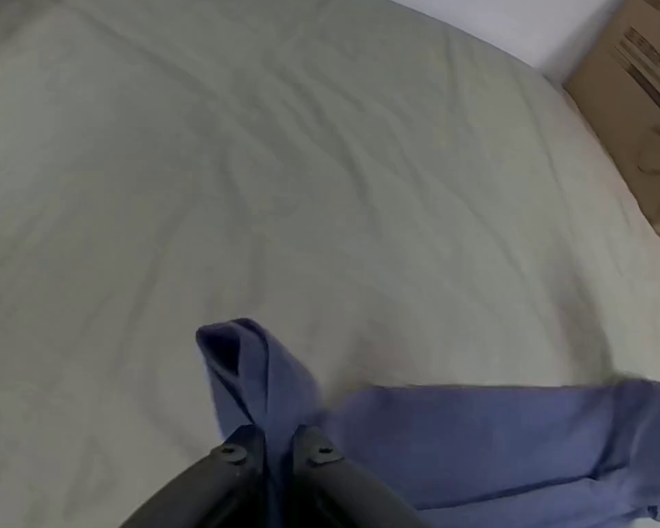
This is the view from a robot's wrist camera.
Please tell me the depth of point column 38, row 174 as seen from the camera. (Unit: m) Around 0.274m.
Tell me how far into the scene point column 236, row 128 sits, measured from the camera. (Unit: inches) Around 15.1in.
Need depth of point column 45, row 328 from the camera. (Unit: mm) Around 217mm.
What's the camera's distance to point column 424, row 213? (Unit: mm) Around 408mm.
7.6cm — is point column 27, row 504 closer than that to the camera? Nope.
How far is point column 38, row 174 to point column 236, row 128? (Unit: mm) Around 205mm.
